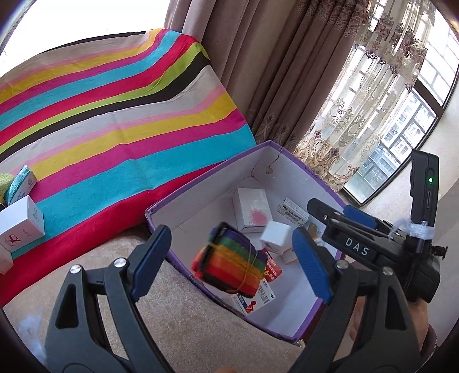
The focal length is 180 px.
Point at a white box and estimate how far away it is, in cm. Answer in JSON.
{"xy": [252, 211], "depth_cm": 33.3}
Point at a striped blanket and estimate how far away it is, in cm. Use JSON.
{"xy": [114, 121], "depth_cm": 27.5}
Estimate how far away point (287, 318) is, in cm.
23.2
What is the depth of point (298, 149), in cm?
109.6
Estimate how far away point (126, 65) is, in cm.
37.8
